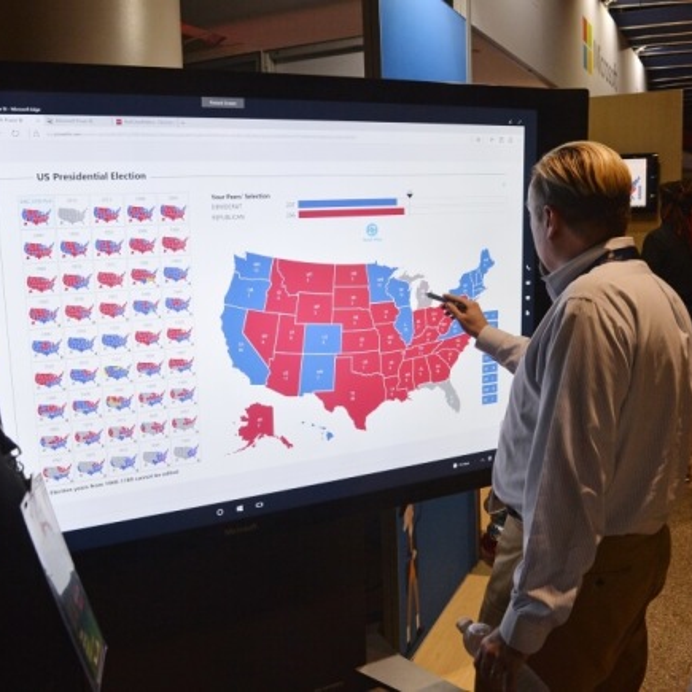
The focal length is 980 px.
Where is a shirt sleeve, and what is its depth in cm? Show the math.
Pixel: (568, 466)
Opposite edges: (533, 651), (594, 304)
Span in the image = √((594 − 533)² + (651 − 304)²) = 352 px
Physical span ≈ 62.3 cm
Depth = focal length × physical span ÷ span in the image = 980 × 62.3 ÷ 352 = 173.4 cm
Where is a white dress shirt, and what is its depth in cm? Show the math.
Pixel: (590, 428)
Opposite edges: (533, 651), (632, 241)
Span in the image = √((632 − 533)² + (651 − 241)²) = 422 px
Physical span ≈ 76.6 cm
Depth = focal length × physical span ÷ span in the image = 980 × 76.6 ÷ 422 = 177.9 cm
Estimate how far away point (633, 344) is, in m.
1.811
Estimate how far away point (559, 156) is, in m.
1.864
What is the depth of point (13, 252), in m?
1.341
